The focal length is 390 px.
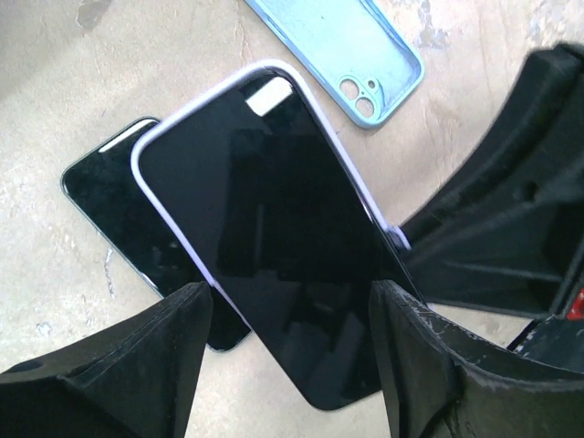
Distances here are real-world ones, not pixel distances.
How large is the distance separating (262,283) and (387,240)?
5.5cm

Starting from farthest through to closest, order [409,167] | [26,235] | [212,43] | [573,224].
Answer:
1. [409,167]
2. [212,43]
3. [26,235]
4. [573,224]

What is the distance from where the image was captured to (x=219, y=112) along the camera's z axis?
0.14 metres

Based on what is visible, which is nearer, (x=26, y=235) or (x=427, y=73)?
(x=26, y=235)

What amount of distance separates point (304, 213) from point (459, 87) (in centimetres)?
23.3

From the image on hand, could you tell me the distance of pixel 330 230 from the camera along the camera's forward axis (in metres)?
0.16

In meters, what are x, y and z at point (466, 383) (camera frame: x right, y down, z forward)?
(0.029, 0.027, 0.063)

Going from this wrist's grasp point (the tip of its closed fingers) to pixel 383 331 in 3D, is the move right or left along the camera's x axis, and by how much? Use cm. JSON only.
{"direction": "right", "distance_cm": 3.2}

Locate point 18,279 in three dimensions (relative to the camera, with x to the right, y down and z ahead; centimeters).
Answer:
(-15.5, 3.4, 22.9)

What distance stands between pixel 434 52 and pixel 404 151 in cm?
8.8

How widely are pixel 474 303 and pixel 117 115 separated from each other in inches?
8.96

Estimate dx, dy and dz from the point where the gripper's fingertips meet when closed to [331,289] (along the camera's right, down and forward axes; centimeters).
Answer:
(1.7, 0.4, 1.8)

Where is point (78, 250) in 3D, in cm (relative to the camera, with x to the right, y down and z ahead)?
(-12.6, 1.9, 23.7)

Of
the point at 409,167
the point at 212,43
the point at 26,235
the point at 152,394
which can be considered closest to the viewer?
the point at 152,394

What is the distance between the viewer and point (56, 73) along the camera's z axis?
0.787ft

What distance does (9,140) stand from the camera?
23.2 centimetres

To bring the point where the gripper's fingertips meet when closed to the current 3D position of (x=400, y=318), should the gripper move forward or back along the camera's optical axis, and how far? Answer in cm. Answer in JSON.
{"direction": "back", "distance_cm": 3.8}

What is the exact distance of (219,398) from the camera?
25.3 centimetres

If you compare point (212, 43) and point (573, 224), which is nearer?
point (573, 224)

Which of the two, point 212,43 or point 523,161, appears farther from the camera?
point 212,43

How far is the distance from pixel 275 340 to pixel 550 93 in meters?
0.15

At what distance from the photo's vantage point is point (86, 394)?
0.07 m

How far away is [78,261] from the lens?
237 millimetres

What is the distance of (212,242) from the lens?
0.538 feet

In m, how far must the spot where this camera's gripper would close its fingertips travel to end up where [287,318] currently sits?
0.03

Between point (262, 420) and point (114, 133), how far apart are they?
0.678ft

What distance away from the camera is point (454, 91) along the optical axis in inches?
12.37
